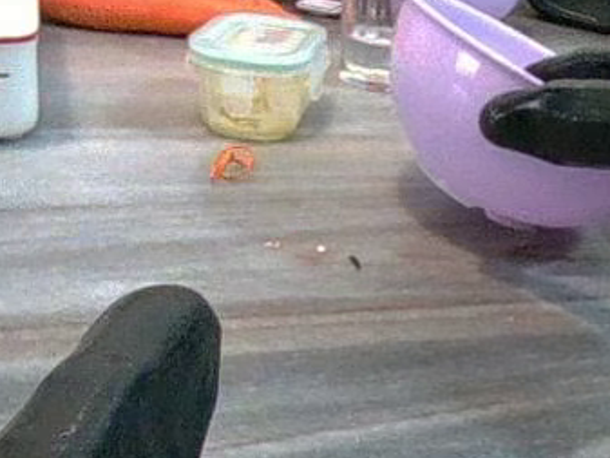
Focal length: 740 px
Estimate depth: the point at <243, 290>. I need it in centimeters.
27.9
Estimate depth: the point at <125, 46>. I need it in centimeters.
53.8
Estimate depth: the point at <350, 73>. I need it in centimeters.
50.6
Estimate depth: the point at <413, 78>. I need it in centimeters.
29.2
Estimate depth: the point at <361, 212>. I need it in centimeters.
34.0
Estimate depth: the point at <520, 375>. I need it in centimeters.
24.2
